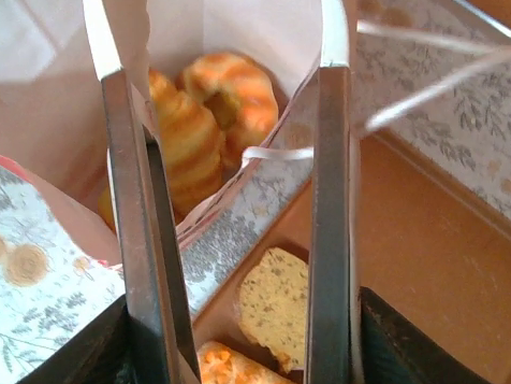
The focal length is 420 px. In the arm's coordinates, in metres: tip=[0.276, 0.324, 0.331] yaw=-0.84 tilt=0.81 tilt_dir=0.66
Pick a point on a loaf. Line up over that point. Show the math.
Loaf: at (274, 289)
Where the gripper would land: (220, 317)
Error right in the image ~ 0.048 m
Error up in the image ~ 0.022 m
Image right, in the arm's axes = (cos(yaw), sin(yaw)) = (cos(-0.84), sin(-0.84)) = (0.667, -0.745)
Image up, in the arm's axes = (-sin(yaw), cos(yaw)) = (0.745, 0.667)
Move = error right * image right + error up * image up = 0.048 * (0.667, -0.745) + 0.022 * (0.745, 0.667) = (0.048, -0.021) m
Target = tip + move = (0.276, 0.324) + (0.048, -0.021) = (0.324, 0.303) m
Distance to move = sqrt(0.048**2 + (-0.021)**2) = 0.052 m
Already lined up (within 0.02 m)? 0.052 >= 0.02, so no
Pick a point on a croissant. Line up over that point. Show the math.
Croissant: at (227, 82)
Where the gripper would land: (220, 317)
Error right in the image ~ 0.004 m
Error up in the image ~ 0.191 m
Image right, in the arm's axes = (cos(yaw), sin(yaw)) = (cos(-0.84), sin(-0.84)) = (0.667, -0.745)
Image up, in the arm's axes = (-sin(yaw), cos(yaw)) = (0.745, 0.667)
Move = error right * image right + error up * image up = 0.004 * (0.667, -0.745) + 0.191 * (0.745, 0.667) = (0.145, 0.124) m
Target = tip + move = (0.276, 0.324) + (0.145, 0.124) = (0.421, 0.448) m
Distance to move = sqrt(0.145**2 + 0.124**2) = 0.191 m
Already lined up (within 0.02 m)? 0.191 >= 0.02, so no
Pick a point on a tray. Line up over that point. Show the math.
Tray: at (446, 259)
Where the gripper would land: (220, 317)
Error right in the image ~ 0.230 m
Error up in the image ~ 0.051 m
Image right, in the arm's axes = (cos(yaw), sin(yaw)) = (cos(-0.84), sin(-0.84)) = (0.667, -0.745)
Image up, in the arm's axes = (-sin(yaw), cos(yaw)) = (0.745, 0.667)
Move = error right * image right + error up * image up = 0.230 * (0.667, -0.745) + 0.051 * (0.745, 0.667) = (0.191, -0.137) m
Target = tip + move = (0.276, 0.324) + (0.191, -0.137) = (0.467, 0.187) m
Distance to move = sqrt(0.191**2 + (-0.137)**2) = 0.235 m
Already lined up (within 0.02 m)? 0.235 >= 0.02, so no
